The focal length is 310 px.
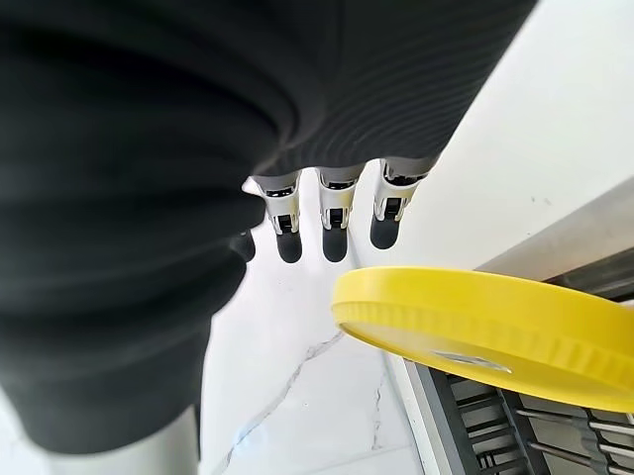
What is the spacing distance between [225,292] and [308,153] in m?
0.047

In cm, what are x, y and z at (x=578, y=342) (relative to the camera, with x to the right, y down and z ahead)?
(11.6, 3.8, 13.1)

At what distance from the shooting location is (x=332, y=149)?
0.296ft

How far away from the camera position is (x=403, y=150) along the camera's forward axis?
0.097m

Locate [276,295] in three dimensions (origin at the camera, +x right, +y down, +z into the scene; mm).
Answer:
(-43, 75, 542)

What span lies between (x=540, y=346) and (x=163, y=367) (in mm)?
154

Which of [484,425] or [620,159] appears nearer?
[620,159]

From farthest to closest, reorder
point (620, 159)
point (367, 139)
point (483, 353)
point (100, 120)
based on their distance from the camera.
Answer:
point (483, 353) → point (620, 159) → point (367, 139) → point (100, 120)

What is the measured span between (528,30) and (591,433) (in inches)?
11.93

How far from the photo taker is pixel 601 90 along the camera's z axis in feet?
0.446

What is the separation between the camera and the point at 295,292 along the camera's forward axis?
1.777ft

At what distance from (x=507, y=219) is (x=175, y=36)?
0.779ft

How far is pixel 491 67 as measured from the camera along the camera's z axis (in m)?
0.069

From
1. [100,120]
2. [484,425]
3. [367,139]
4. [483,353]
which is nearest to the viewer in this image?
[100,120]

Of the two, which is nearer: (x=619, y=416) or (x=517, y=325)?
(x=517, y=325)

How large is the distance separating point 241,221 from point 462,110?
64 mm

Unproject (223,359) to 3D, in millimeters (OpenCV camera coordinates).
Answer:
(-134, 183, 534)

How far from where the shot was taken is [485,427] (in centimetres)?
35.2

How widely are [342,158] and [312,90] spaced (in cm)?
3.3

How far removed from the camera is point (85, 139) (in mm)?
44

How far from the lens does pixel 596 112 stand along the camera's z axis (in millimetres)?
140

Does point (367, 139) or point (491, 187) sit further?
point (491, 187)

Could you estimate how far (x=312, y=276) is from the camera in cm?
54.4
